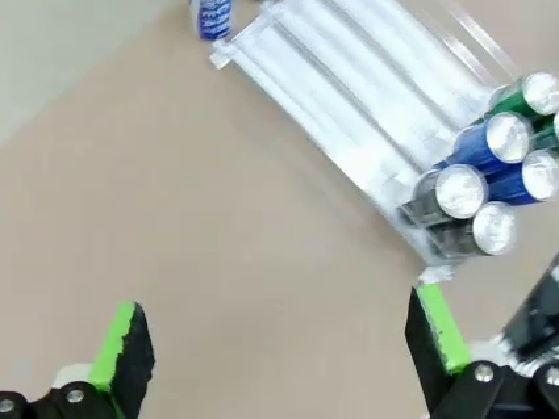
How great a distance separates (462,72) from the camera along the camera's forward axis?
0.586 metres

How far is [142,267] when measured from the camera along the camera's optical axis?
0.513 metres

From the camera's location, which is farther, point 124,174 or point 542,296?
point 542,296

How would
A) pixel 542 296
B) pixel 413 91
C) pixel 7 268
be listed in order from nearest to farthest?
pixel 7 268
pixel 413 91
pixel 542 296

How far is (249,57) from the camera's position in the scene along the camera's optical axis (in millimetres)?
548

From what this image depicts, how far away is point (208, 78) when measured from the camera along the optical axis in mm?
547

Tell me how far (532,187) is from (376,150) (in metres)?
0.192

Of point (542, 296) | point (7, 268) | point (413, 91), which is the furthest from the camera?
point (542, 296)

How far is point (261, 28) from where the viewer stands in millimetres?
551

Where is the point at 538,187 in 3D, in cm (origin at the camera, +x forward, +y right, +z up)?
(43.0, 26.0, 1.8)

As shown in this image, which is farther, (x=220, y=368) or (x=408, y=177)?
(x=408, y=177)

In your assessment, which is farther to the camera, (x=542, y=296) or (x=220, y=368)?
(x=542, y=296)

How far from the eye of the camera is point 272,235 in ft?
1.757

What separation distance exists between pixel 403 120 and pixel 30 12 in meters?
0.531

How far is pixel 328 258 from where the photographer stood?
540mm

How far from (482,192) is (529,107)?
107 millimetres

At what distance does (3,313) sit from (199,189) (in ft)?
0.909

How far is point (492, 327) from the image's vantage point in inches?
21.96

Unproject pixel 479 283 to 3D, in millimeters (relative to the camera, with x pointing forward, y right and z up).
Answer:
(562, 252, -95)

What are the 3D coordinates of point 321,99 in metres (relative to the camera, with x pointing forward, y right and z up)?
(0.554, 0.051, 0.130)

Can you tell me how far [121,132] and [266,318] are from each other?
270 millimetres

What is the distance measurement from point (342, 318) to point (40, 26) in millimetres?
557

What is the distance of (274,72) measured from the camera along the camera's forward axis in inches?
21.63
